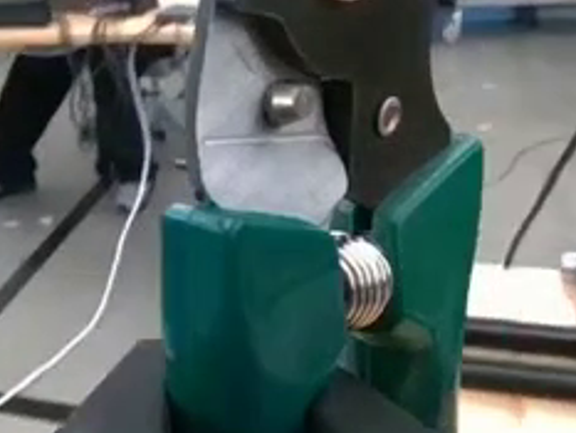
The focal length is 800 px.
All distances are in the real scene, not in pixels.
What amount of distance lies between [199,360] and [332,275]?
0.059 ft

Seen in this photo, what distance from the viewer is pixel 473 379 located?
24.93 inches

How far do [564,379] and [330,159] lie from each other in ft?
1.861

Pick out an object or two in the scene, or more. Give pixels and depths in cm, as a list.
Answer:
- pruning shears (307, 90): 10.1 cm

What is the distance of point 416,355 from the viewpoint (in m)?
0.112

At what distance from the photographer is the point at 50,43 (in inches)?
74.93

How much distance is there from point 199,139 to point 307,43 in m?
0.019

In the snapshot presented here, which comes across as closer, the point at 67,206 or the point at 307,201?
the point at 307,201

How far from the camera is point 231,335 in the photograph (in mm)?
85

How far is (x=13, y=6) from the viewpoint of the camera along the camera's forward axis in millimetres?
1944

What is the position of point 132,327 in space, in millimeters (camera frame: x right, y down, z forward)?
(-431, 306, 2159)

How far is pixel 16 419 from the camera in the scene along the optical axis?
182.8 centimetres

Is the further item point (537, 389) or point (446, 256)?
point (537, 389)

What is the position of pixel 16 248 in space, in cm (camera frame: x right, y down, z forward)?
(-89.4, 10.5, 252.6)

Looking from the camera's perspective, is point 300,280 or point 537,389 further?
point 537,389

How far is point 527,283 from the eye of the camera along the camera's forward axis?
750 mm

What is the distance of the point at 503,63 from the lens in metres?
4.016

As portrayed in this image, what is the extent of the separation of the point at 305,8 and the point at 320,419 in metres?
0.049
